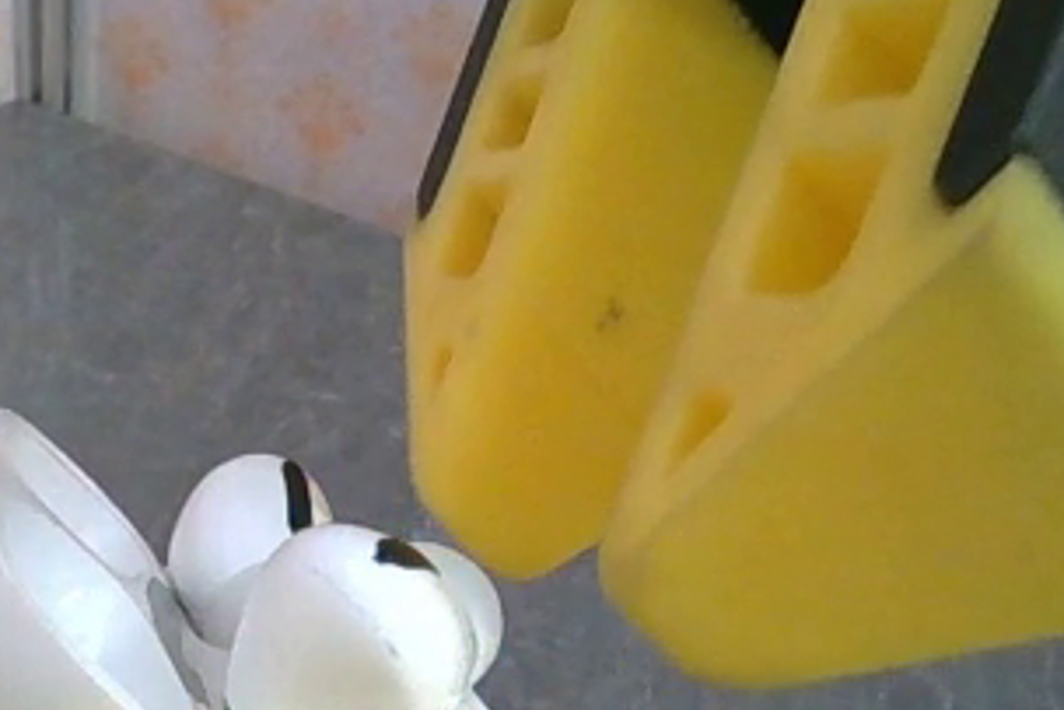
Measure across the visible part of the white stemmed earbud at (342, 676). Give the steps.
Actual size ≈ 1.5 cm
Edges: (232, 645), (458, 709)
Apparent size = √((458 − 232)² + (709 − 645)²) = 235 px
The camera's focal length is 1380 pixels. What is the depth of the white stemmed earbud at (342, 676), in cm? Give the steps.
Distance from the camera = focal length × actual size / apparent size = 1380 × 1.5 / 235 = 8.8 cm
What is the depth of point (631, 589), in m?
0.096
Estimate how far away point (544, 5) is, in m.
0.139
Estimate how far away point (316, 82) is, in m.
0.832
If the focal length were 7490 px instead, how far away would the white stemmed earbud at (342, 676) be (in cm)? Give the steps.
Distance from the camera = focal length × actual size / apparent size = 7490 × 1.5 / 235 = 47.8 cm
